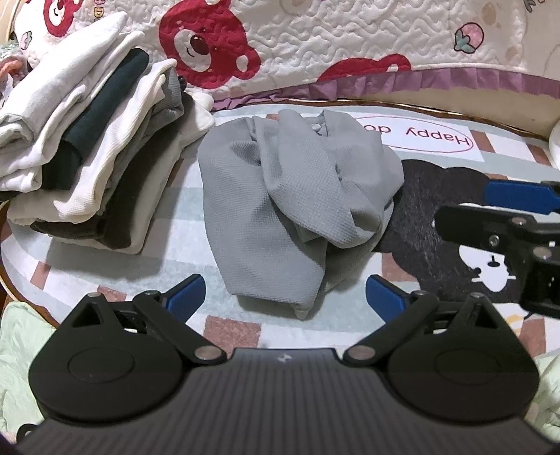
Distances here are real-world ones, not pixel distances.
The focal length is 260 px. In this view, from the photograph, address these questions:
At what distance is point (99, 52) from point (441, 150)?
0.578m

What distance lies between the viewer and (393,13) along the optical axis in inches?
13.02

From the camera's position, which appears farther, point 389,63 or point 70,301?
point 389,63

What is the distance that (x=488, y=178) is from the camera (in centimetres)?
35.8

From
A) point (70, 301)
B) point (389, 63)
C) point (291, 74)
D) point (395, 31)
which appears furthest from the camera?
point (291, 74)

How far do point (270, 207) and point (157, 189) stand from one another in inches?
9.19

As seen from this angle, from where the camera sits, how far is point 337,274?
288 mm

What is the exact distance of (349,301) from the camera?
0.287m

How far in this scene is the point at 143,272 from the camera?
0.336m

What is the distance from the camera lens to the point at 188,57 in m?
0.478

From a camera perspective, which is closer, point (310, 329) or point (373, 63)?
point (310, 329)

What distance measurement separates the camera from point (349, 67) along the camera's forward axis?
44.8 cm

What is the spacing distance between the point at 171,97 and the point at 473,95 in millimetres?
604

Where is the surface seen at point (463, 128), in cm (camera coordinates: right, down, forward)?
(39.3, -19.2, 43.8)

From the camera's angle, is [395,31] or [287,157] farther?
[395,31]

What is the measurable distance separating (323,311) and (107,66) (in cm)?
43.0

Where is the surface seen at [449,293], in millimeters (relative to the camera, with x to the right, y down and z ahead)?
(211, 95, 270)

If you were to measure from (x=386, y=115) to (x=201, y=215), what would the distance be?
40.4 centimetres

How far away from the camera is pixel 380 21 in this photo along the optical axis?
352mm

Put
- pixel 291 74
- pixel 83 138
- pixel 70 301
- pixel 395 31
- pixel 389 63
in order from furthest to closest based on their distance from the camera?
pixel 291 74, pixel 389 63, pixel 395 31, pixel 70 301, pixel 83 138

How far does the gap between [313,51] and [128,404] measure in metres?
0.549

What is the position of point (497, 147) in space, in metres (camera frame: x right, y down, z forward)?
(0.462, -0.150, 0.400)

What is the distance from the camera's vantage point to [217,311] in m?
0.296
